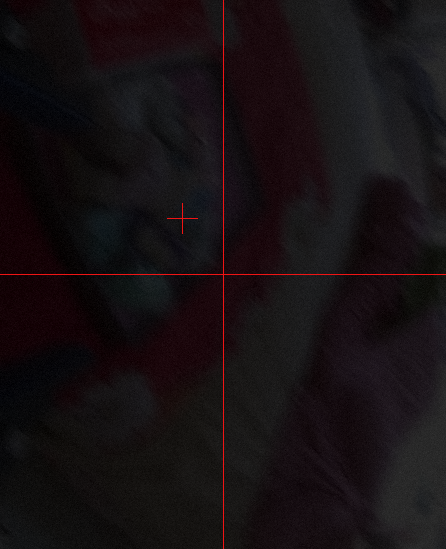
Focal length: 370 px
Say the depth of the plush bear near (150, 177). It's about 26.5 cm away.
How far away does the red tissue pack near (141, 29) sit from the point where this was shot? It's roughly 25.0 cm from the lens.
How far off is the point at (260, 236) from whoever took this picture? It's roughly 56.8 cm from the lens.
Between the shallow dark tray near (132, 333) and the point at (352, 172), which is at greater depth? I'd go with the point at (352, 172).
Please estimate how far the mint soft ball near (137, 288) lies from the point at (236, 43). They're about 46.1 cm apart.
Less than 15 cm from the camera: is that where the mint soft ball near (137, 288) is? No.
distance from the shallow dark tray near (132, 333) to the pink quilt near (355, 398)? 63.5 cm or so.
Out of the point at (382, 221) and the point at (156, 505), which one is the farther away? It would be the point at (382, 221).
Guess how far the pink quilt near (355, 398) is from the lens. It's 78.7 cm away.
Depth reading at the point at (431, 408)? Roughly 111.4 cm from the viewpoint.
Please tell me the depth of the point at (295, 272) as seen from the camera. Estimated at 72.8 cm.
